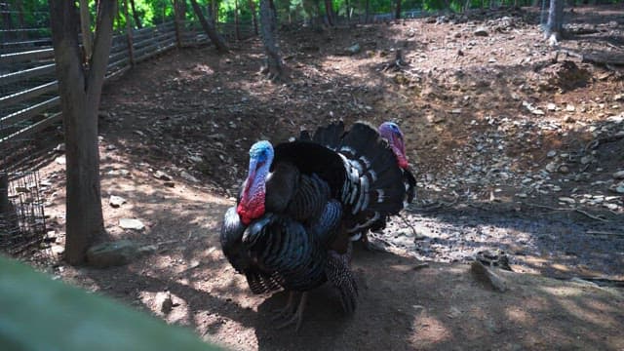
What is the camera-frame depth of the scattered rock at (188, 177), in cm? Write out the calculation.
Opposite edges: (180, 172), (198, 182)
Real span across the view ≈ 31.0 cm
Span in the image = √((198 - 180)² + (182 - 172)²) = 21 px
Focal length ≈ 510 px
Distance from the camera = focal length · real span / span in the image = 510 · 31.0 / 21 = 752.9 cm
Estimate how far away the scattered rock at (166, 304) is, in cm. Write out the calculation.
Opposite edges: (169, 292), (164, 313)
Real span across the view ≈ 17.3 cm
Span in the image = √((169 - 164)² + (313 - 292)²) = 22 px
Distance from the camera = focal length · real span / span in the image = 510 · 17.3 / 22 = 401.0 cm
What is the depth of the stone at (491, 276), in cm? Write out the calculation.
Opposite edges: (470, 265), (507, 289)
Real span across the view ≈ 36.7 cm
Span in the image = √((507 - 470)² + (289 - 265)²) = 44 px
Distance from the camera = focal length · real span / span in the image = 510 · 36.7 / 44 = 425.4 cm
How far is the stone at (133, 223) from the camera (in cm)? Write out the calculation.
Opposite edges: (118, 222), (145, 225)
Real span across the view ≈ 27.1 cm
Span in the image = √((145 - 118)² + (225 - 222)²) = 27 px
Distance from the camera = focal length · real span / span in the image = 510 · 27.1 / 27 = 511.9 cm
